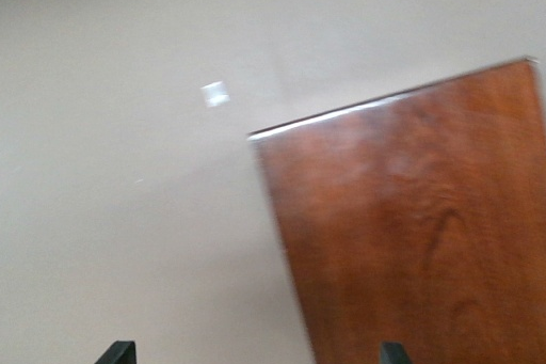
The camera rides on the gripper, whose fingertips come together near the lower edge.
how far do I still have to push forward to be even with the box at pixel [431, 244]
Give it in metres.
approximately 0.215 metres

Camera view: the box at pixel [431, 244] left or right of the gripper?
right

